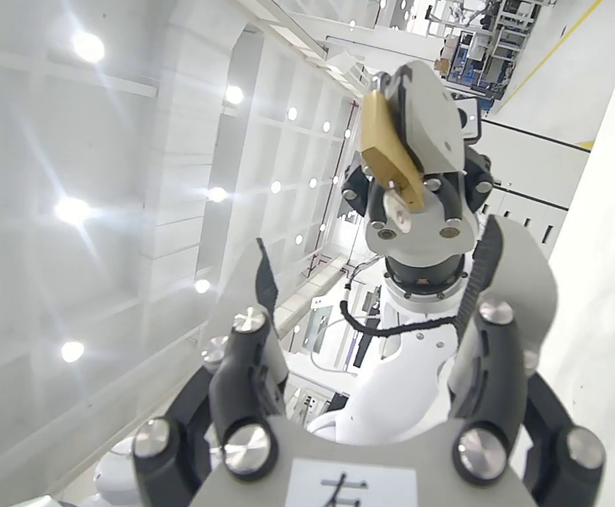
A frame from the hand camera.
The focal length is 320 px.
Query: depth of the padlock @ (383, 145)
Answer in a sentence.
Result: The camera is 11 cm from the padlock @ (383, 145).
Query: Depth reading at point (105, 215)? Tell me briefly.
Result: Estimated at 327 cm.
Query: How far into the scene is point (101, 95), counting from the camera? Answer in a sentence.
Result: I'd estimate 286 cm.
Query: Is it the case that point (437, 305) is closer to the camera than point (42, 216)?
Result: yep
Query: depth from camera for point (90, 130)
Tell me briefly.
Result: 290 cm from the camera.
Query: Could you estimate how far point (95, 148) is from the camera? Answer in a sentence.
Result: Point (95, 148) sits about 299 cm away.
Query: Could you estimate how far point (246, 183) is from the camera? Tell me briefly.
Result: Approximately 460 cm.
